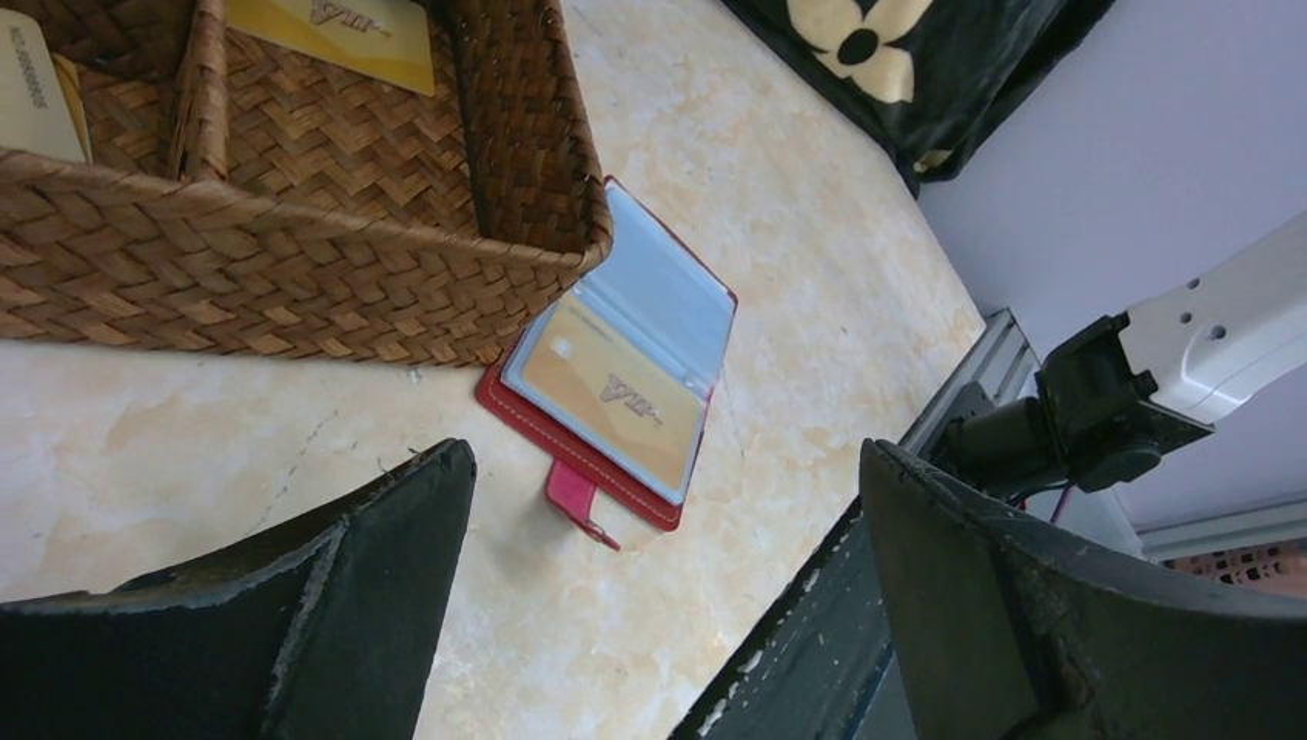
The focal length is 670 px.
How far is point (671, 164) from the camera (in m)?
0.404
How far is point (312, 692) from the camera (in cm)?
8.2
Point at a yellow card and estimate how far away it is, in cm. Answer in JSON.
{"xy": [366, 34], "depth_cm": 28.2}
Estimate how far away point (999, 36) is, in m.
0.579
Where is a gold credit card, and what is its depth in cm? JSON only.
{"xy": [587, 370], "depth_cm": 28.1}
